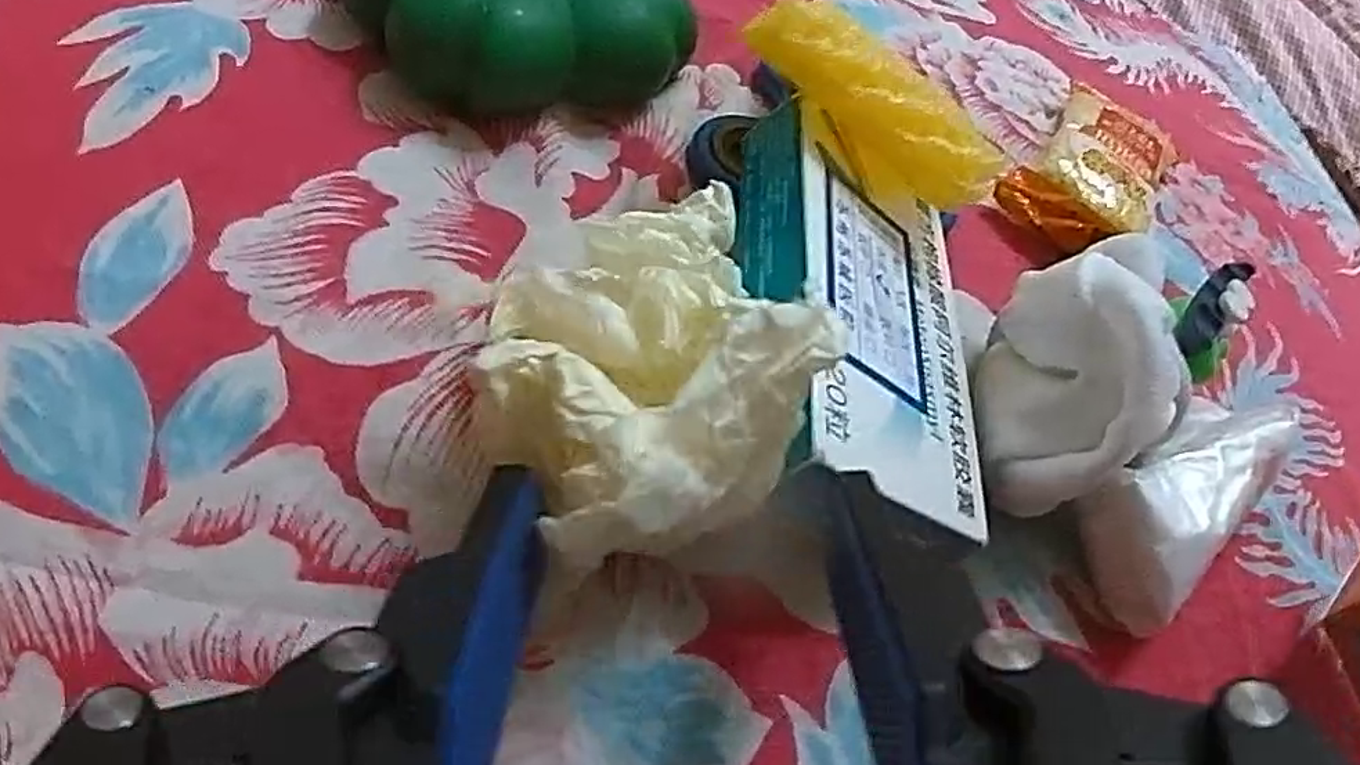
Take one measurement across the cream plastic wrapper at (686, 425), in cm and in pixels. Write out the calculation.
Actual size ≈ 4.5 cm
Opposite edges: (579, 263), (746, 514)
Size in the image = sqrt((746 - 579)^2 + (514 - 263)^2) = 301 px
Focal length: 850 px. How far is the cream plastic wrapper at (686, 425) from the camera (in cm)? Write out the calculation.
Depth = focal length * actual size / size in the image = 850 * 4.5 / 301 = 12.7 cm
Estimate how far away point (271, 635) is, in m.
0.114
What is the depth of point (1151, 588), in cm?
14.6
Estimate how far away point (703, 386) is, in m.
0.117
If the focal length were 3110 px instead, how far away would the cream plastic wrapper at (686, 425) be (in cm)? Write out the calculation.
Depth = focal length * actual size / size in the image = 3110 * 4.5 / 301 = 46.5 cm
